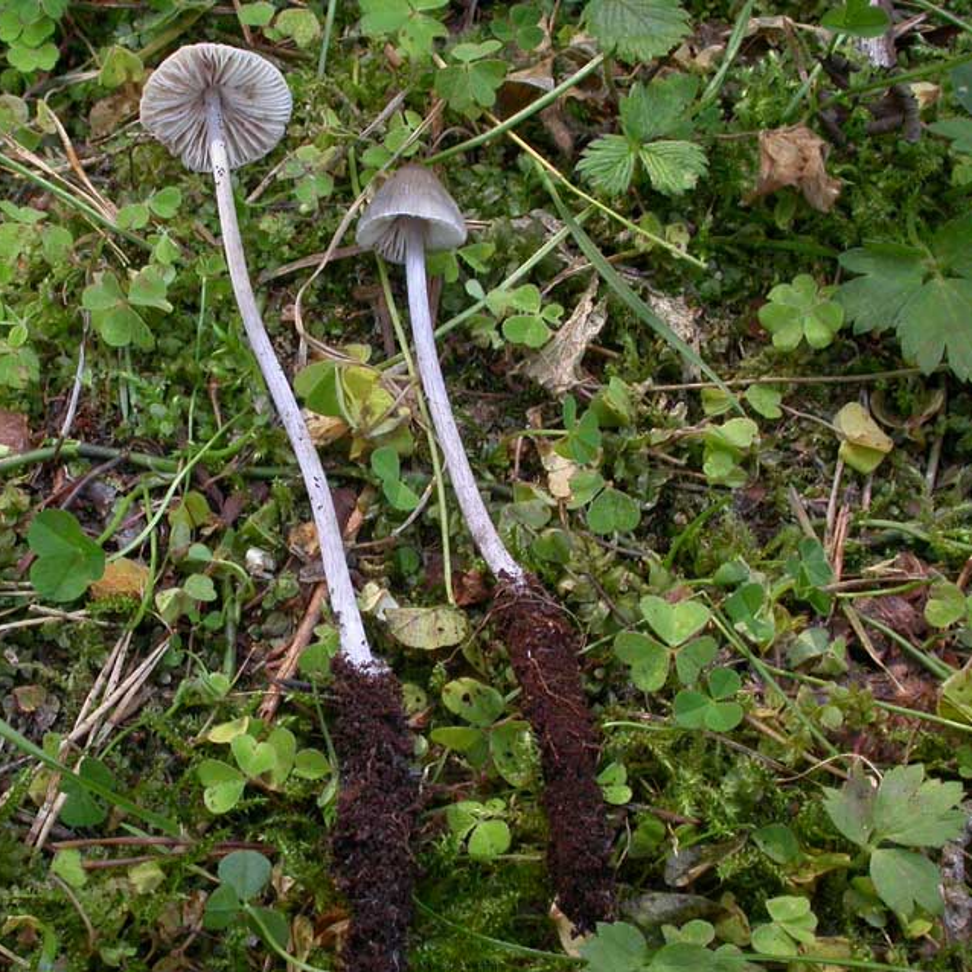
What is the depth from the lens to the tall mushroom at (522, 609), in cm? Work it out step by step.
Edges: (387, 176), (609, 913)
Physical size across the line of sight ≈ 14.9 cm
Size in the image = sqrt((609 - 387)^2 + (913 - 176)^2) = 770 px
Focal length ≈ 2090 px
Distance from the camera = focal length * physical size / size in the image = 2090 * 14.9 / 770 = 40.4 cm
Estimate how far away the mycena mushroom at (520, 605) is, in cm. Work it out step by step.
Edges: (393, 172), (613, 903)
Physical size across the line of sight ≈ 14.8 cm
Size in the image = sqrt((613 - 393)^2 + (903 - 172)^2) = 763 px
Distance from the camera = focal length * physical size / size in the image = 2090 * 14.8 / 763 = 40.5 cm
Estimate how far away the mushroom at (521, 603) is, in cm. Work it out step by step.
Edges: (389, 178), (609, 916)
Physical size across the line of sight ≈ 14.9 cm
Size in the image = sqrt((609 - 389)^2 + (916 - 178)^2) = 770 px
Distance from the camera = focal length * physical size / size in the image = 2090 * 14.9 / 770 = 40.4 cm
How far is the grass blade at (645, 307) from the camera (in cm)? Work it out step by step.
Edges: (539, 172), (742, 409)
Physical size across the line of sight ≈ 6.4 cm
Size in the image = sqrt((742 - 539)^2 + (409 - 172)^2) = 312 px
Distance from the camera = focal length * physical size / size in the image = 2090 * 6.4 / 312 = 42.9 cm
